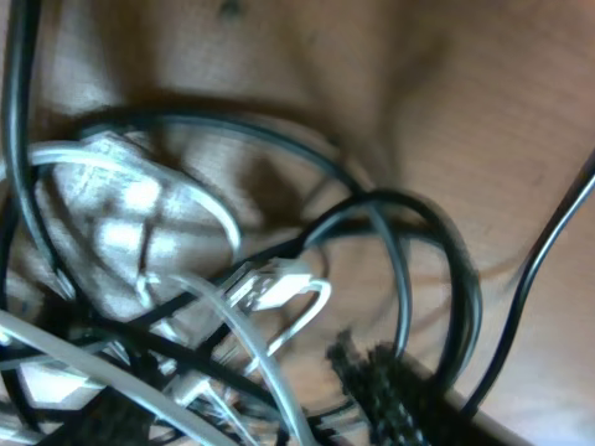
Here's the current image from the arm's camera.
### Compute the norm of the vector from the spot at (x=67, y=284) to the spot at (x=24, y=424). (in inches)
About 1.8 inches.

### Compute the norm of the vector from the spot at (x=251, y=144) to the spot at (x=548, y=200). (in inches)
About 4.4 inches.

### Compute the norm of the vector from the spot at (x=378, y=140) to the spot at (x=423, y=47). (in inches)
About 1.0 inches.

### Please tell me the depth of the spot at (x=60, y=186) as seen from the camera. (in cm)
The camera is 9.9 centimetres from the spot at (x=60, y=186).

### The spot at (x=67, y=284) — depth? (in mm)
Roughly 110 millimetres from the viewpoint.

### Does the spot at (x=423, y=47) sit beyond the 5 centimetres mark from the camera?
Yep

